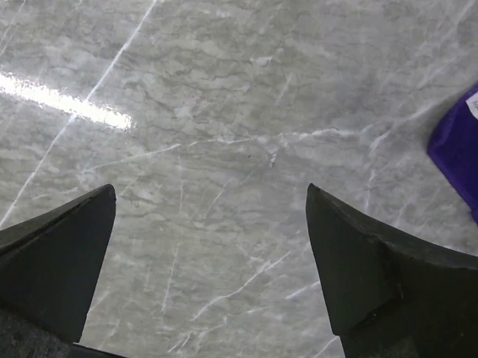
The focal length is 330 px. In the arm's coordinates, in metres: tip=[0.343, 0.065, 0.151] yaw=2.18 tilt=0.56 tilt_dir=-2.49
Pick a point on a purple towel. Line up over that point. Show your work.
Purple towel: at (463, 153)
Going straight down, the gripper lands at: (220, 124)
Offset right in the image ≈ 0.211 m
Offset up in the image ≈ -0.024 m
Image right, in the arm's axes = (cos(yaw), sin(yaw)) = (cos(2.18), sin(2.18)) = (-0.572, 0.820)
Image up, in the arm's axes = (-sin(yaw), cos(yaw)) = (-0.820, -0.572)
Move = offset right × image right + offset up × image up = 0.211 × (-0.572, 0.820) + (-0.024) × (-0.820, -0.572) = (-0.101, 0.187) m
Target = tip + move = (0.343, 0.065) + (-0.101, 0.187) = (0.242, 0.252) m
Distance to move = √((-0.101)² + 0.187²) = 0.213 m
Lined up before moving (within 0.02 m)? 0.213 ≥ 0.02, so no
